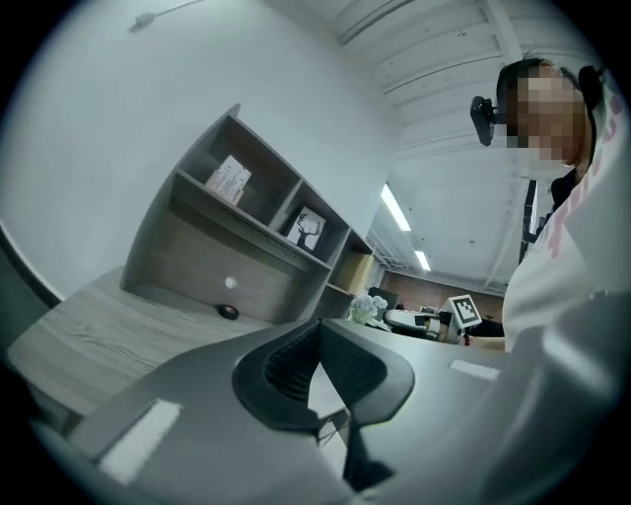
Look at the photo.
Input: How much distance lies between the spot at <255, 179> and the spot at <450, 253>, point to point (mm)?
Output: 4318
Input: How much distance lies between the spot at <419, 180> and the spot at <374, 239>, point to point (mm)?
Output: 2522
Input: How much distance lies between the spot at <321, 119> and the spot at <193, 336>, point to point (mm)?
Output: 1051
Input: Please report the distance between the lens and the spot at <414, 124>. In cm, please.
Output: 123.2
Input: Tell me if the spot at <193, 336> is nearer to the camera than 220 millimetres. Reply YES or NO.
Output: NO
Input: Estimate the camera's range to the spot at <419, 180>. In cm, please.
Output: 190.4
